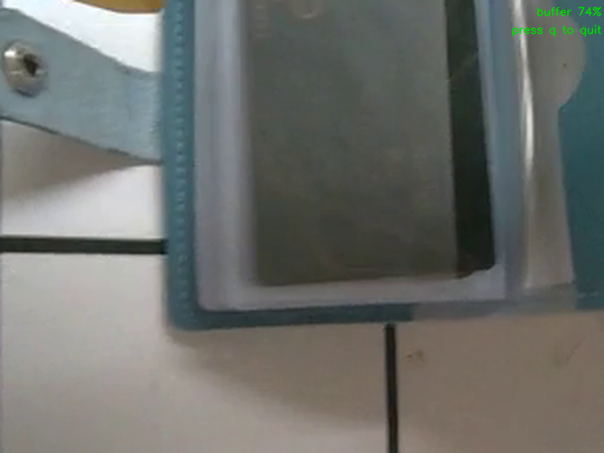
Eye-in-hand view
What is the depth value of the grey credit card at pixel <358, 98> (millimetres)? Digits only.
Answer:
178
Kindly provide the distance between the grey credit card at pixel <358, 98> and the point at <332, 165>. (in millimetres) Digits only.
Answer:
16
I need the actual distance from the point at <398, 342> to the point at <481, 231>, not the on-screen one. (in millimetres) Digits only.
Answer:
63
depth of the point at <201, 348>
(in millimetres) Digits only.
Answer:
196
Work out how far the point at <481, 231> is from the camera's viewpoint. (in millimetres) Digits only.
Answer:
165
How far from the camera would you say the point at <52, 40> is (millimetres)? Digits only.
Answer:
187
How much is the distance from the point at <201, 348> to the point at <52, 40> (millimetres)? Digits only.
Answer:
79
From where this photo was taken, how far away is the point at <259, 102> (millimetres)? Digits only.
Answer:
187
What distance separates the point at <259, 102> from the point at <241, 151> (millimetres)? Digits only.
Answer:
12
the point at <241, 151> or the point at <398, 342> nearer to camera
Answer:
point at <241, 151>
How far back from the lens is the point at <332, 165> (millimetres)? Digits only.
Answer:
178
